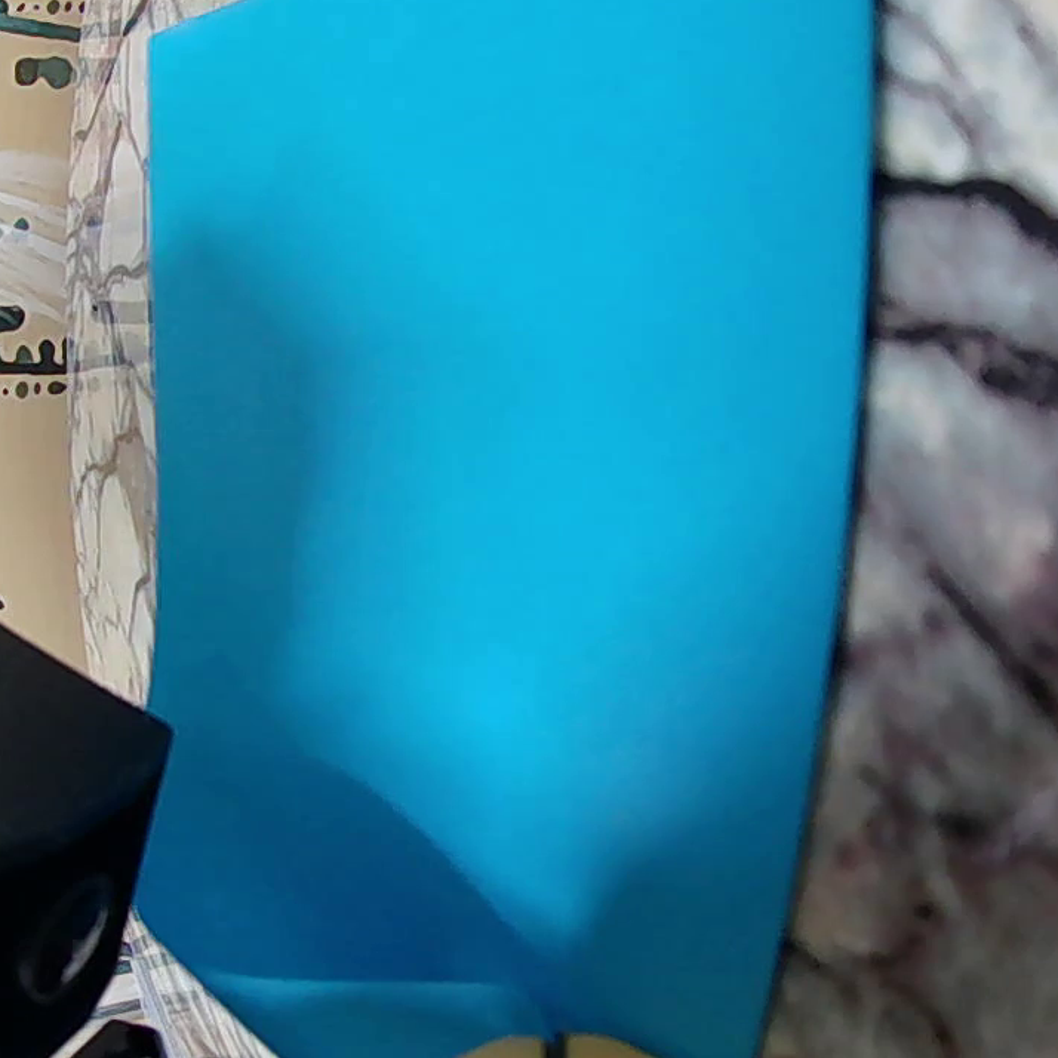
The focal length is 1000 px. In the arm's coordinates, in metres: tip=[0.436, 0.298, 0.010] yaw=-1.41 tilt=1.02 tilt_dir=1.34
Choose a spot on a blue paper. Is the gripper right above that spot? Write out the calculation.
Blue paper: at (511, 203)
Where the gripper would land: (595, 1001)
Error right in the picture ≈ -0.010 m
Error up in the picture ≈ 0.077 m
Picture right, in the arm's axes = (cos(yaw), sin(yaw)) = (cos(-1.41), sin(-1.41)) = (0.160, -0.987)
Picture up, in the arm's axes = (-sin(yaw), cos(yaw)) = (0.987, 0.160)
Move = error right × picture right + error up × picture up = -0.010 × (0.160, -0.987) + 0.077 × (0.987, 0.160) = (0.074, 0.022) m
Goal = tip + move = (0.436, 0.298) + (0.074, 0.022) = (0.510, 0.320) m
Length of the move = √(0.074² + 0.022²) = 0.077 m
Lined up (within 0.02 m)? 0.077 ≥ 0.02, so no
